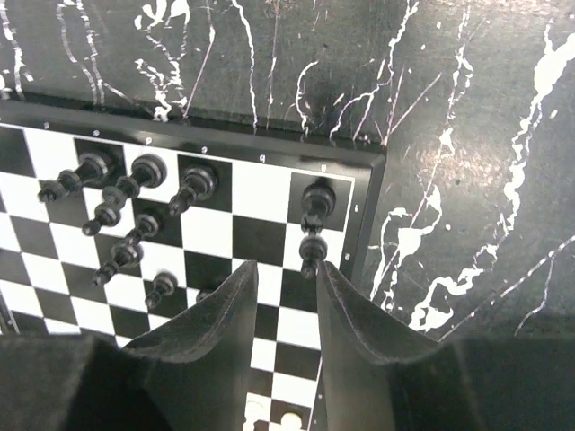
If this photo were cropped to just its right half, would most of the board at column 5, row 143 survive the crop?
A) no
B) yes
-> A
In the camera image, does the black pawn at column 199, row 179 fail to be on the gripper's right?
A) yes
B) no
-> A
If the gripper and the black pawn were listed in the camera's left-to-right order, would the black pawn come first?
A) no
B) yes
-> B
